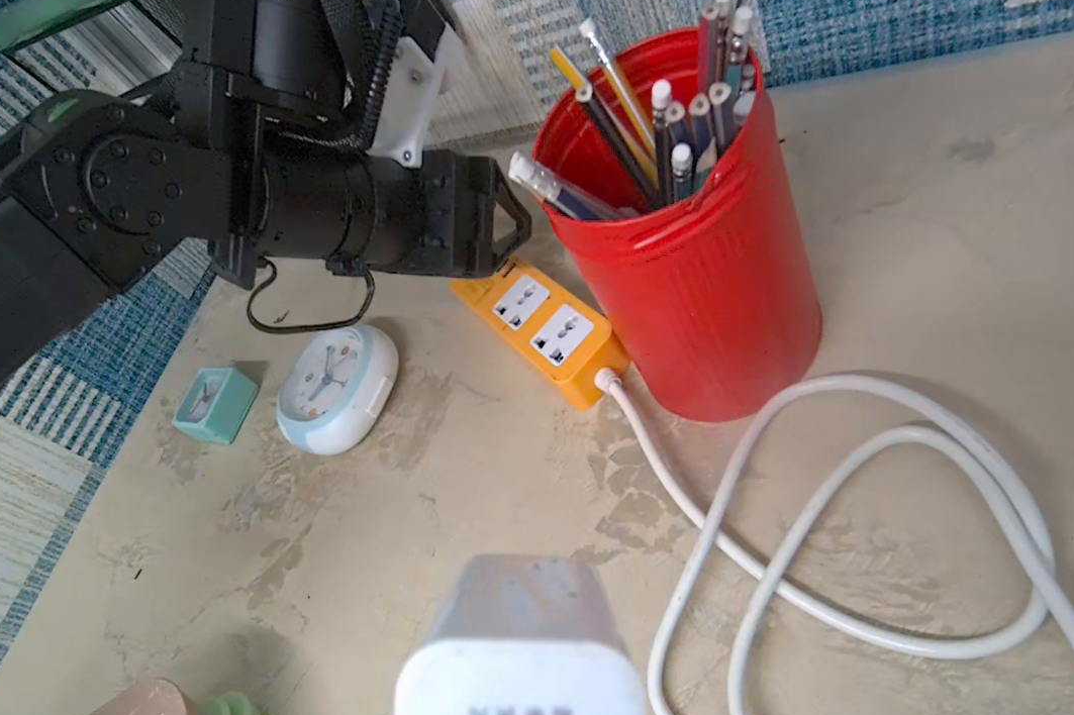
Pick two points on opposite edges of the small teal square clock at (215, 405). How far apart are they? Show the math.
Real size ~ 6.7 cm
Edge pixels: (198, 439), (235, 370)
Size in pixels = sqrt((235 - 198)**2 + (439 - 370)**2) = 78 px
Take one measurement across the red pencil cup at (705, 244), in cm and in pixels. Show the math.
Real size ~ 10.1 cm
Edge pixels: (583, 273), (798, 222)
Size in pixels = sqrt((798 - 583)**2 + (273 - 222)**2) = 221 px
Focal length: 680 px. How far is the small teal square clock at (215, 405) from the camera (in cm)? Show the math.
Depth = focal length * real size / size in pixels = 680 * 6.7 / 78 = 58.4 cm
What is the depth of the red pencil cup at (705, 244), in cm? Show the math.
Depth = focal length * real size / size in pixels = 680 * 10.1 / 221 = 31.1 cm
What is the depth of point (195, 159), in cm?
29.5
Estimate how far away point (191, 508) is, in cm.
61.2
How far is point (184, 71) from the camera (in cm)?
30.8
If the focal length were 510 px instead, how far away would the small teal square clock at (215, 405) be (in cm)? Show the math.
Depth = focal length * real size / size in pixels = 510 * 6.7 / 78 = 43.8 cm
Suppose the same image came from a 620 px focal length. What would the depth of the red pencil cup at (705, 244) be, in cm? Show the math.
Depth = focal length * real size / size in pixels = 620 * 10.1 / 221 = 28.3 cm
